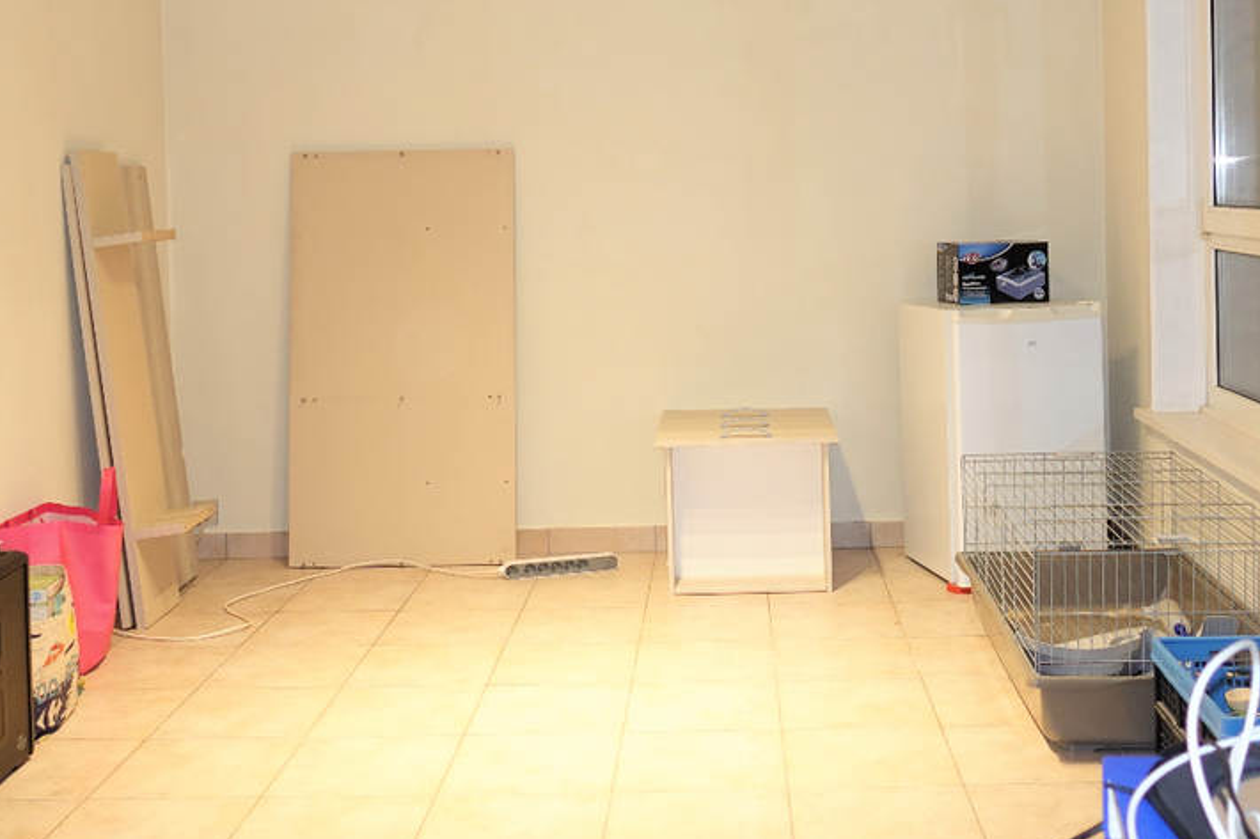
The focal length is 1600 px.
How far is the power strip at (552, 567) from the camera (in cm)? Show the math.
Opposite edges: (501, 570), (617, 561)
Actual size: about 36.4 cm
Size in pixels = sqrt((617 - 501)^2 + (570 - 561)^2) = 116 px
Distance from the camera = focal length * actual size / size in pixels = 1600 * 36.4 / 116 = 502.1 cm
